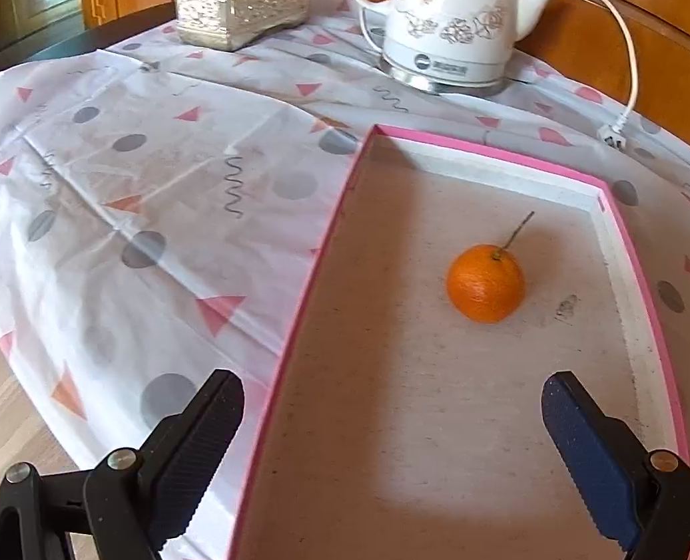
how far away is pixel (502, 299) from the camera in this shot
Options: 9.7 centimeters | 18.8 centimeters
18.8 centimeters
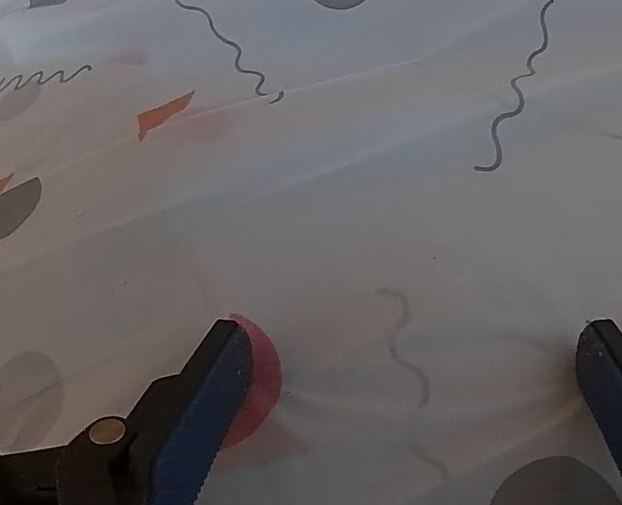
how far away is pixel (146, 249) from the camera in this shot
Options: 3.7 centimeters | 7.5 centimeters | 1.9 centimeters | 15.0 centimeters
15.0 centimeters
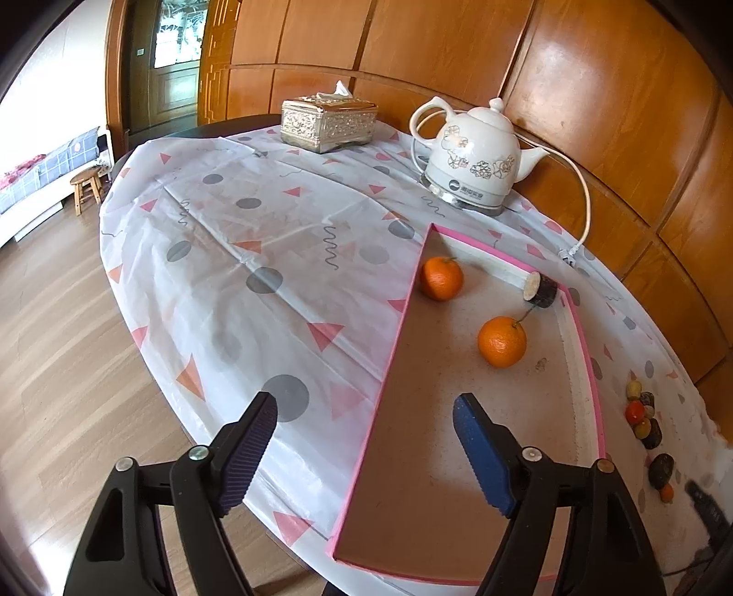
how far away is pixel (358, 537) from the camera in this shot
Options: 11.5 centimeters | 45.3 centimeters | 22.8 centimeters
11.5 centimeters
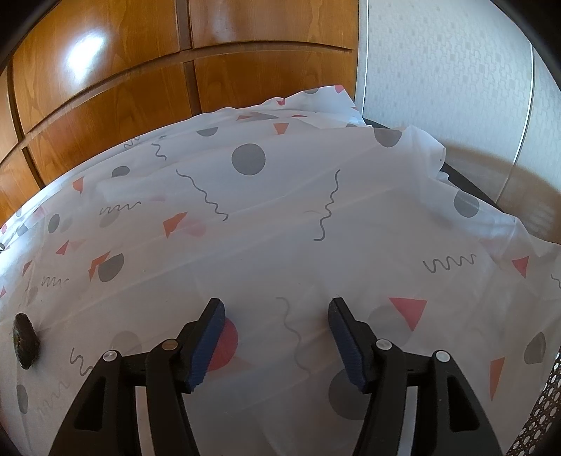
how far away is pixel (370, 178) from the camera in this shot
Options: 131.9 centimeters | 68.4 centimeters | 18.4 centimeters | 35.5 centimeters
18.4 centimeters
